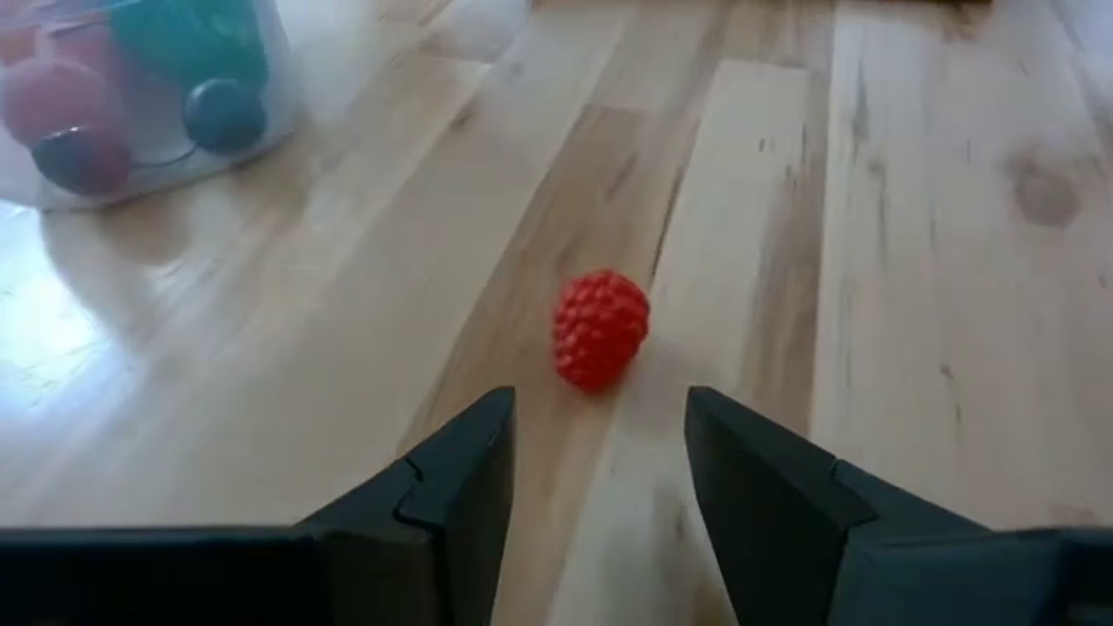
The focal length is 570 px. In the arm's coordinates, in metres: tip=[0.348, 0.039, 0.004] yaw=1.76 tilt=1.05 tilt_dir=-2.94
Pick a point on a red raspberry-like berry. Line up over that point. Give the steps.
Red raspberry-like berry: pixel (600, 320)
Going straight down, the gripper lands at: (608, 460)
Error right in the image ≈ -0.001 m
Error up in the image ≈ 0.025 m
Image right, in the arm's axes = (cos(yaw), sin(yaw)) = (cos(1.76), sin(1.76)) = (-0.188, 0.982)
Image up, in the arm's axes = (-sin(yaw), cos(yaw)) = (-0.982, -0.188)
Move = error right · image right + error up · image up = -0.001 · (-0.188, 0.982) + 0.025 · (-0.982, -0.188) = (-0.024, -0.006) m
Goal = tip + move = (0.348, 0.039) + (-0.024, -0.006) = (0.324, 0.033) m
Distance to move = √((-0.024)² + (-0.006)²) = 0.025 m
Lined up to begin with (within 0.02 m)? 0.025 ≥ 0.02, so no
